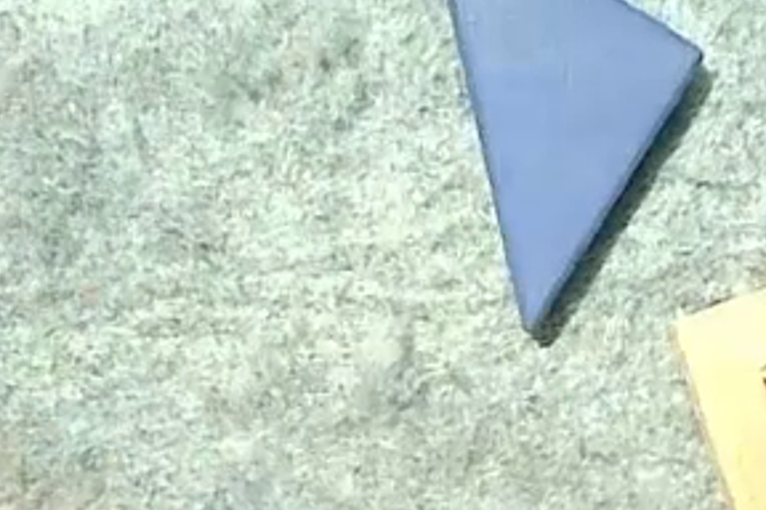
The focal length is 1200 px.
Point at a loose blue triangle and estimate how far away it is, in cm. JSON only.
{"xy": [562, 86], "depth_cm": 17.8}
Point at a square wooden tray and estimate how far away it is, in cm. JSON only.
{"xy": [735, 407], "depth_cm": 18.6}
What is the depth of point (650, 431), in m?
0.20
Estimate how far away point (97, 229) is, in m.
0.19
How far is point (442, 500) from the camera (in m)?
0.20
